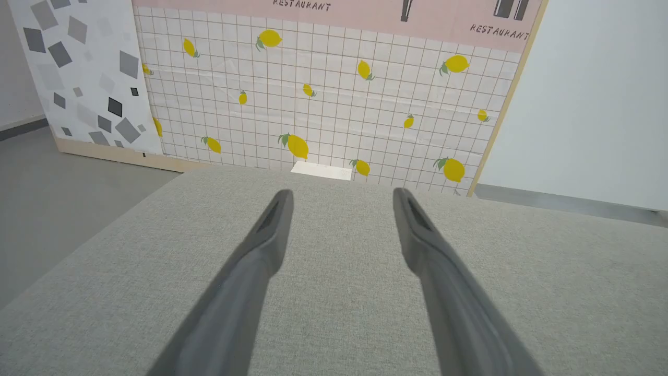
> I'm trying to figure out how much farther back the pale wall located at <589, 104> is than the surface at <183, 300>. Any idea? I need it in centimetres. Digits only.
71.6
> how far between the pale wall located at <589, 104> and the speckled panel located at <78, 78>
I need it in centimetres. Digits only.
200.0
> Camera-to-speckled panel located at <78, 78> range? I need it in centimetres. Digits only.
94.5
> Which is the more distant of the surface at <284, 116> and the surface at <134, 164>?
surface at <134, 164>
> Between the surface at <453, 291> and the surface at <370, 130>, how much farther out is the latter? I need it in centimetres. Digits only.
85.2
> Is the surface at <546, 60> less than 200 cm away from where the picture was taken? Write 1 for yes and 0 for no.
1
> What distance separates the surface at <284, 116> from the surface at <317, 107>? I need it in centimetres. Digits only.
12.8
